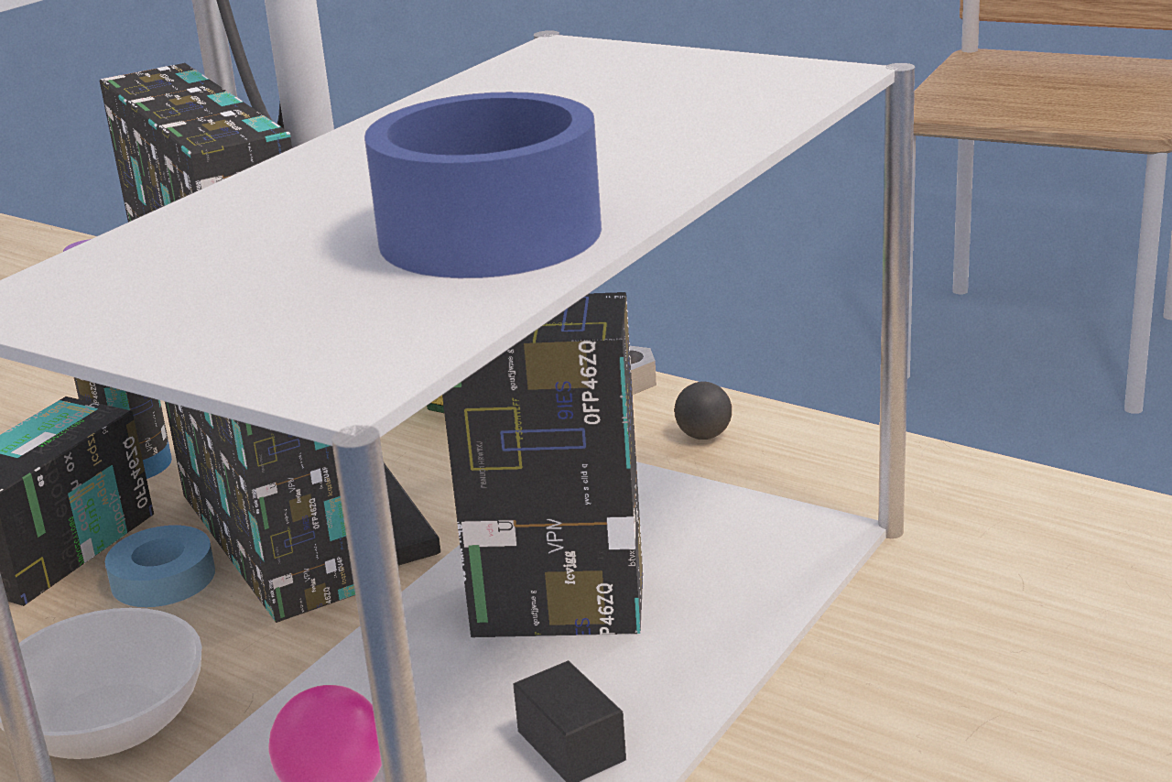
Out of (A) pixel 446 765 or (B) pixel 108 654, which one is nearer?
(A) pixel 446 765

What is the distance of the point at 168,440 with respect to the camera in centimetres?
117.6

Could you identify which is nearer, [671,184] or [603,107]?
[671,184]

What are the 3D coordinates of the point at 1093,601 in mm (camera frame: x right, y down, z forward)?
(287, 119, 923)

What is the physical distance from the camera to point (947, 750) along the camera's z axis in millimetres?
817

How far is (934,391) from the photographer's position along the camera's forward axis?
8.910 ft

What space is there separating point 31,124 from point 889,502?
13.078 ft

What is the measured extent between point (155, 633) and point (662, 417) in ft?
1.318

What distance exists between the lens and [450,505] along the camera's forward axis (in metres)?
1.067

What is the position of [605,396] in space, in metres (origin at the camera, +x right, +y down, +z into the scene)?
(0.010, 0.003, 0.847)

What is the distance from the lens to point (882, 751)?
2.688 feet

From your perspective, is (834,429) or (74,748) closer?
(74,748)

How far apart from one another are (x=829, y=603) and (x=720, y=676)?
3.78 inches

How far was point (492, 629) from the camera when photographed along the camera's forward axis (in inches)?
36.07

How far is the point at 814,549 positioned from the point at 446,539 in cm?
23.0

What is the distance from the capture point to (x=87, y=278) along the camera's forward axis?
674 millimetres

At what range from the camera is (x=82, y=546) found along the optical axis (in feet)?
3.369
